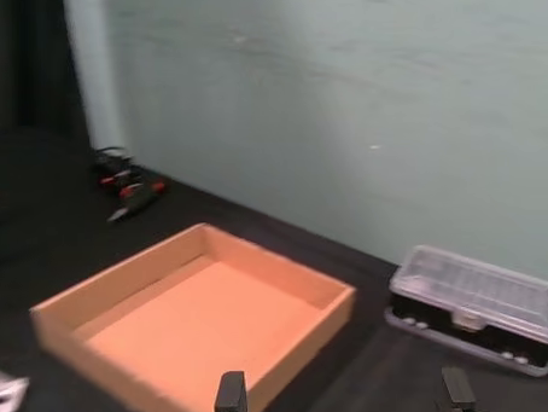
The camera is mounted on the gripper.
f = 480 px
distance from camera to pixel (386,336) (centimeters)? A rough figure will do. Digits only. 45
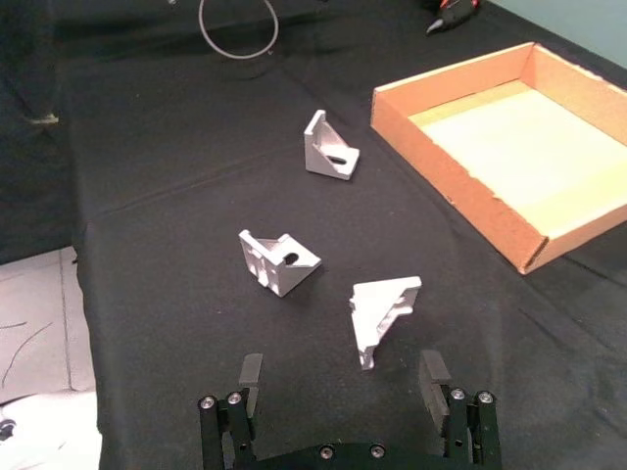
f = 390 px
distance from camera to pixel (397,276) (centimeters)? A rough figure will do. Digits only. 27
